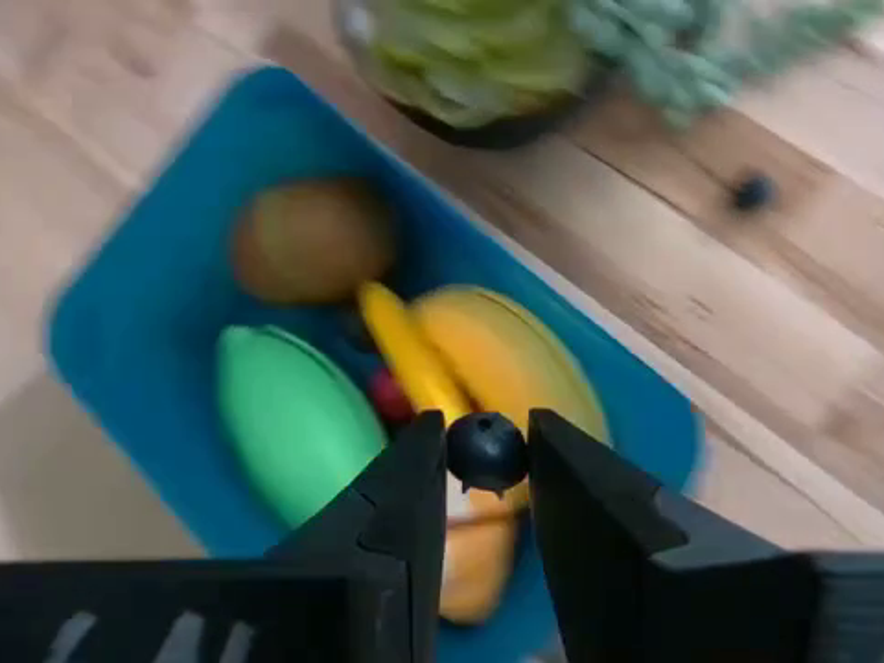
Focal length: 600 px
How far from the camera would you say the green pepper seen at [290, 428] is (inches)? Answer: Its depth is about 7.9 inches.
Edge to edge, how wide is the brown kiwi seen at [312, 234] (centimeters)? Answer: 5.7 centimeters, roughly.
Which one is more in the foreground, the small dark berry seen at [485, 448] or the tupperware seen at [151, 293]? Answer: The closer one is the small dark berry.
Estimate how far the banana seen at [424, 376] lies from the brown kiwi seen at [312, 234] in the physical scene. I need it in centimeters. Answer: Roughly 6.1 centimeters.
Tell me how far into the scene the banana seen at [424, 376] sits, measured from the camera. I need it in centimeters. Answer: It's about 20.0 centimeters away.
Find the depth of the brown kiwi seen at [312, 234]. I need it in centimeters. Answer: 20.1 centimeters, roughly.
